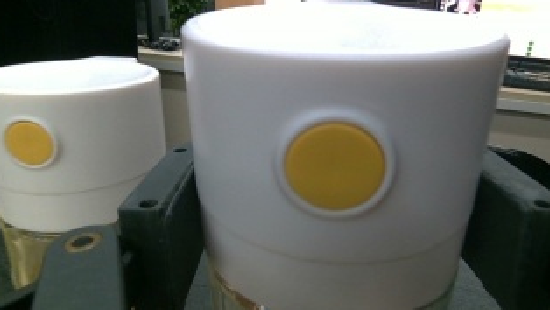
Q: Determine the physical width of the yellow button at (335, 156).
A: The yellow button at (335, 156): about 0.015 m.
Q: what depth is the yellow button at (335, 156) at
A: It's 0.056 m away.
